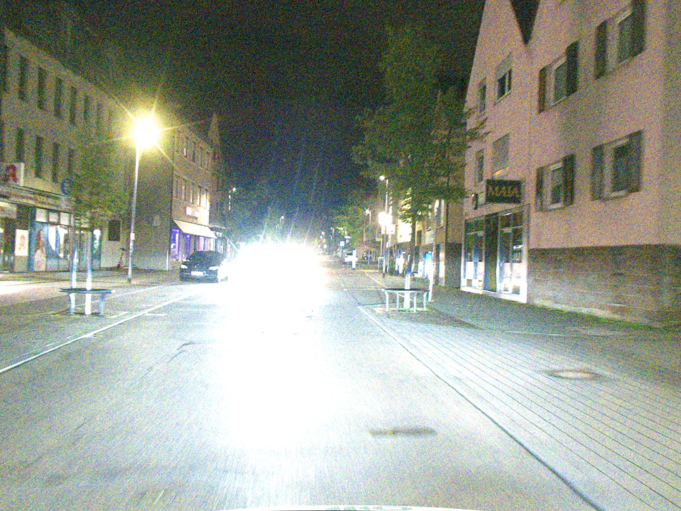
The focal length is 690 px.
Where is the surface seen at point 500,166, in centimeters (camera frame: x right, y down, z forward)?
(590, -312, 2545)

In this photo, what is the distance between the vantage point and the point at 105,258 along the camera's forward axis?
131ft

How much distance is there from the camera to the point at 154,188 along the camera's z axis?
143 feet

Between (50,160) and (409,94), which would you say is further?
(50,160)

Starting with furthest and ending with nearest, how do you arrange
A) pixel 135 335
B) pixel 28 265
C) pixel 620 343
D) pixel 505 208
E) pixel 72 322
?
pixel 28 265
pixel 505 208
pixel 72 322
pixel 135 335
pixel 620 343

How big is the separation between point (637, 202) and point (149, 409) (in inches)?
476

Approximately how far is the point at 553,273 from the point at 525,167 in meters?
4.33

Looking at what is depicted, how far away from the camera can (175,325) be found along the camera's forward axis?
14495mm

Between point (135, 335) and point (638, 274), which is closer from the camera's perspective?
point (135, 335)

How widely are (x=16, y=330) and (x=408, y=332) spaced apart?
748 cm

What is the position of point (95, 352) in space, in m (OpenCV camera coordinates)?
(-3.78, 1.42, 10.51)

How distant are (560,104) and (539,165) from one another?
2.26 meters

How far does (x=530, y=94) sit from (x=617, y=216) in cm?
746

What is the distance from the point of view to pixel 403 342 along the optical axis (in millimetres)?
12370

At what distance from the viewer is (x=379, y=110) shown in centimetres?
1742

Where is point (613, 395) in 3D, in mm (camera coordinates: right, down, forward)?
(2999, 1469, 7642)

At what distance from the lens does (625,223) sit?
15.6m

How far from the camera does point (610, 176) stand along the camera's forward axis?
1671cm

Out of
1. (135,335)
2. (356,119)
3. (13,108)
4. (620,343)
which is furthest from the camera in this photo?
(13,108)

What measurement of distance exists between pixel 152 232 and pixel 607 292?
32.8 m

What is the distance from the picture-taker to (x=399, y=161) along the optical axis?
61.6ft

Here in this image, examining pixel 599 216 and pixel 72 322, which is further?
pixel 599 216

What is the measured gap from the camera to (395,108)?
18603 millimetres
